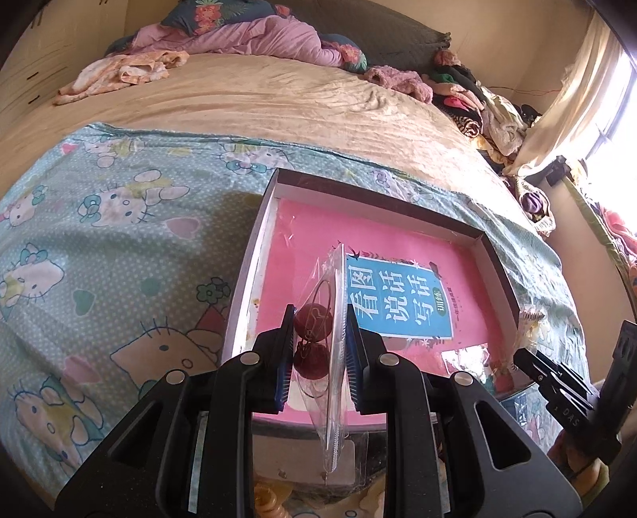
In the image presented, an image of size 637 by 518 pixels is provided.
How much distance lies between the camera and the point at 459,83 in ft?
3.774

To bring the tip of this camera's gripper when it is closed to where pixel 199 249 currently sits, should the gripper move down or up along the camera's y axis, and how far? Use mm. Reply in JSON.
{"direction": "up", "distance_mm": 39}

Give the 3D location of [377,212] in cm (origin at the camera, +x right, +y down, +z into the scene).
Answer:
(6.9, -4.8, 27.8)

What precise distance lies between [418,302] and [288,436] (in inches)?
6.67

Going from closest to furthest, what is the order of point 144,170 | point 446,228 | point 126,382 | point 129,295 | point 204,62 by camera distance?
point 126,382, point 129,295, point 144,170, point 446,228, point 204,62

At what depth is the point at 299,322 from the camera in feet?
0.323

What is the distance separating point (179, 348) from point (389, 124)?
26.32 inches

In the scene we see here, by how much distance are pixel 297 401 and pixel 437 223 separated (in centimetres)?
26.4

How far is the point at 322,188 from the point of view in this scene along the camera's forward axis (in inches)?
10.17

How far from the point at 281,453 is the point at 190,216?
207mm

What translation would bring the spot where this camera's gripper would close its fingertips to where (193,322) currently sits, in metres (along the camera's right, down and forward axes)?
(-0.092, 0.015, 0.030)

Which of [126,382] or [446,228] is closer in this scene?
[126,382]

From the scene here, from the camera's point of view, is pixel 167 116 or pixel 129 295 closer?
pixel 129 295

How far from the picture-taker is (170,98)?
0.386 meters

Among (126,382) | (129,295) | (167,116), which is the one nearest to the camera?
(126,382)

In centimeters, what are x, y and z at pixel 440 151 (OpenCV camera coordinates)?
(35.6, -29.9, 60.6)

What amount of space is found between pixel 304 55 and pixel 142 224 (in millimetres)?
1272

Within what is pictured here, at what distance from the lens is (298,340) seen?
0.097 m

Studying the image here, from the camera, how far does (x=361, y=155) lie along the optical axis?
0.393 metres

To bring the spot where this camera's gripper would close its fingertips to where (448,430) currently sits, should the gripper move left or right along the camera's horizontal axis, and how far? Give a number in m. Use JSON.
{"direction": "right", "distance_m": 0.038}

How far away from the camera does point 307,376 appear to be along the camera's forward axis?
0.316ft

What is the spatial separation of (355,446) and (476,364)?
0.170 metres

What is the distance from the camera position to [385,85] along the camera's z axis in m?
1.017

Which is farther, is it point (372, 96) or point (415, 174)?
point (372, 96)

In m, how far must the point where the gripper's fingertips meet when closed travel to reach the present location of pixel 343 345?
0.040

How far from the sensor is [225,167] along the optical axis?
0.887 ft

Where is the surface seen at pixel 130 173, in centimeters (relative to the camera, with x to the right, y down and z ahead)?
(-22.9, -9.8, 22.3)
